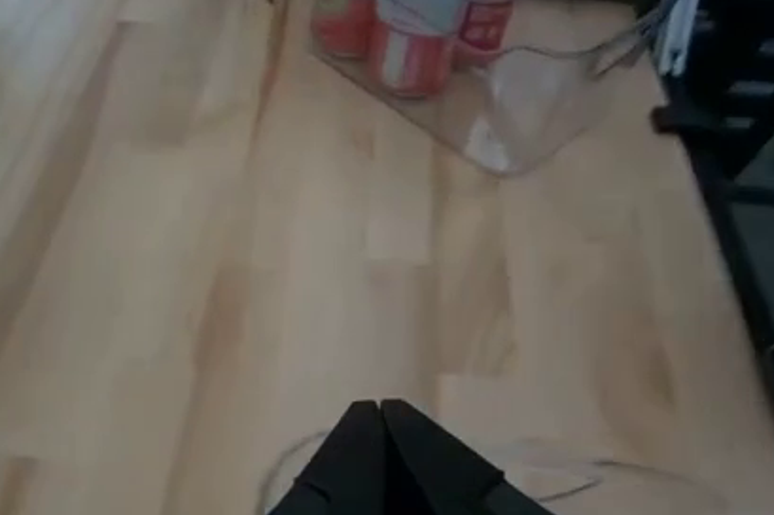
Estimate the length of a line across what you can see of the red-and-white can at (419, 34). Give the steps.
Actual size ~ 5.8 cm
Opposite edges: (375, 28), (453, 40)
Apparent size = sqrt((453 - 375)**2 + (40 - 28)**2) = 79 px
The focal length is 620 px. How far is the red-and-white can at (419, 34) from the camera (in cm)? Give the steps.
Distance from the camera = focal length * actual size / apparent size = 620 * 5.8 / 79 = 45.5 cm
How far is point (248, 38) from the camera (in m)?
0.525
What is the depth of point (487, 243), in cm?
41.1
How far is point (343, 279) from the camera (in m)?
0.389
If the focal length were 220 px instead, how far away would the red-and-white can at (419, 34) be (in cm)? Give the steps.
Distance from the camera = focal length * actual size / apparent size = 220 * 5.8 / 79 = 16.2 cm
